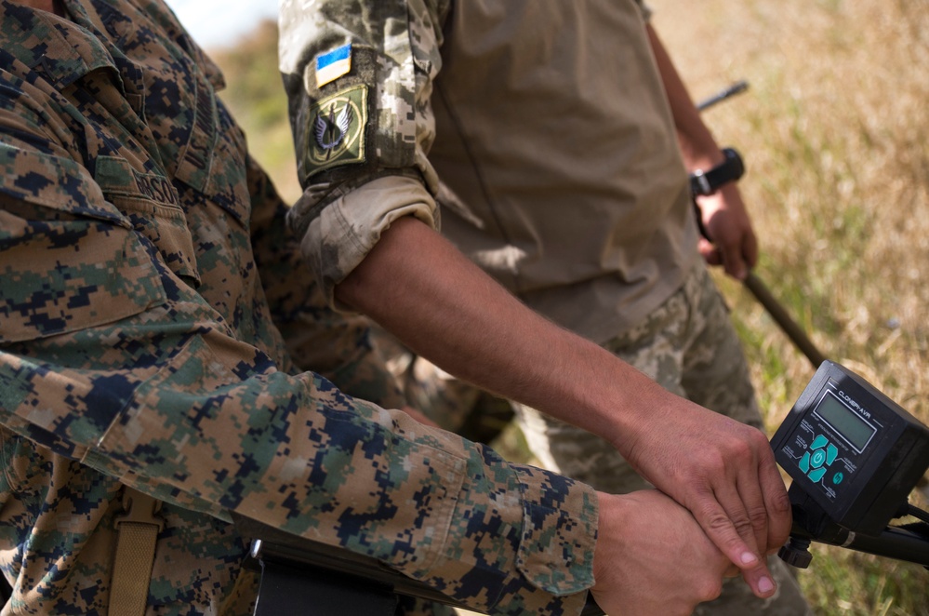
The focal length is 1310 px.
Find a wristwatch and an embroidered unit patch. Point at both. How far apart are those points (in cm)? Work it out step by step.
Wristwatch: at (717, 174), depth ≈ 159.1 cm
Embroidered unit patch: at (337, 129), depth ≈ 111.2 cm
Offset across the image ≈ 41.5 cm
Depth offset = 159.1 - 111.2 = 47.9 cm
Distance = sqrt(offset across the image^2 + depth offset^2) = sqrt(41.5^2 + 47.9^2) = 63.4 cm
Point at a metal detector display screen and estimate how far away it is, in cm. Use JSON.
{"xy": [845, 421], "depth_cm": 99.1}
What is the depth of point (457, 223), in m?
1.346
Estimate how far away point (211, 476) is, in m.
0.942
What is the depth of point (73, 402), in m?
0.925
